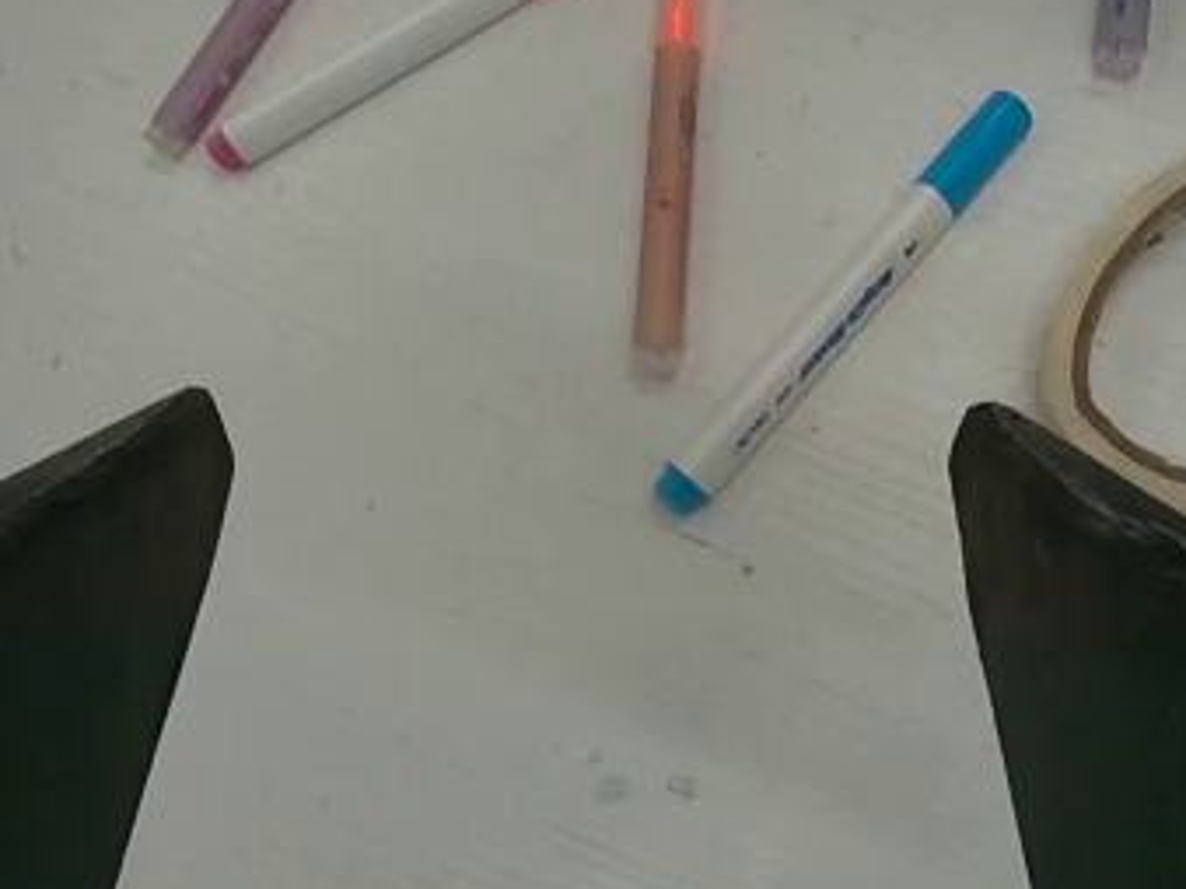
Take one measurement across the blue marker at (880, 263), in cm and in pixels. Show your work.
Physical span ≈ 12.3 cm
Edge pixels: (669, 509), (1021, 101)
Span in the image = √((1021 - 669)² + (509 - 101)²) = 539 px
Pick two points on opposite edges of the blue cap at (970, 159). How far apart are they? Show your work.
Physical span ≈ 2.9 cm
Edge pixels: (940, 195), (1020, 103)
Span in the image = √((1020 - 940)² + (195 - 103)²) = 122 px
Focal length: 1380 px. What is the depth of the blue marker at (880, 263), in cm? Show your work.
Distance from the camera = focal length × physical span / span in the image = 1380 × 12.3 / 539 = 31.5 cm
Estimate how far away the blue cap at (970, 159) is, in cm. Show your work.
Distance from the camera = focal length × physical span / span in the image = 1380 × 2.9 / 122 = 32.8 cm
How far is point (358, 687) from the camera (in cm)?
31.3
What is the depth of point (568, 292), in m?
0.331
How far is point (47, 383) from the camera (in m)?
0.349
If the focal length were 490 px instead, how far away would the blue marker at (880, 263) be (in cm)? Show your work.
Distance from the camera = focal length × physical span / span in the image = 490 × 12.3 / 539 = 11.2 cm
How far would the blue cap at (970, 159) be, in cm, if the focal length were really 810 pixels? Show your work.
Distance from the camera = focal length × physical span / span in the image = 810 × 2.9 / 122 = 19.3 cm
